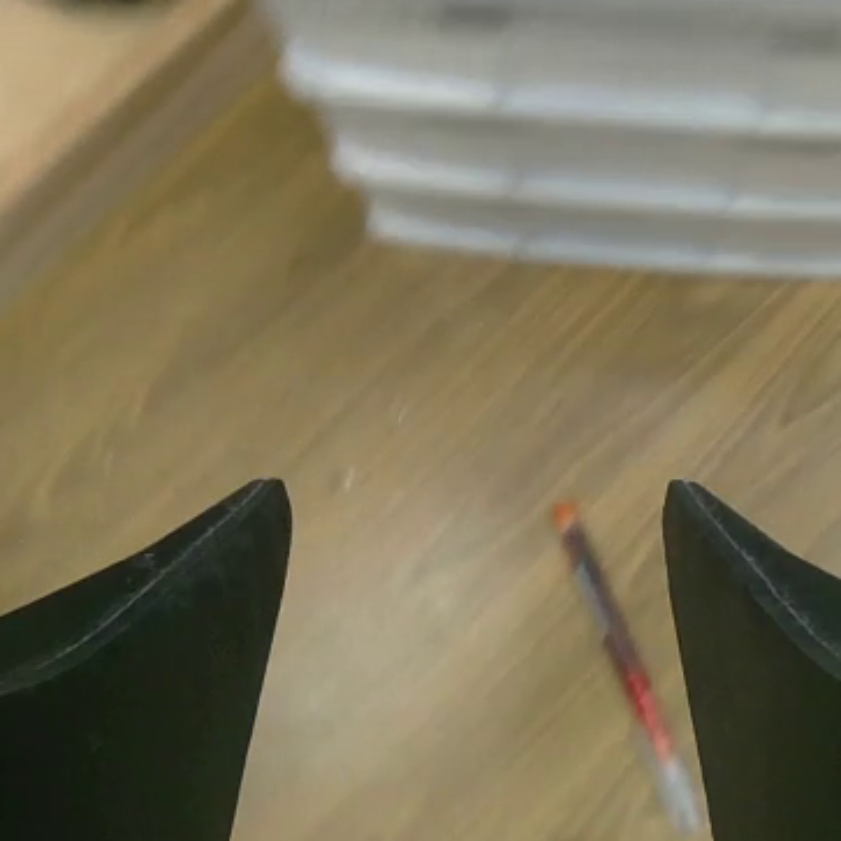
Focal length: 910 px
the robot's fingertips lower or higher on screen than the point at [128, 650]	Higher.
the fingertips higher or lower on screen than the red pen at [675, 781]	Higher.
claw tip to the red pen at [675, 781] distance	28 cm.
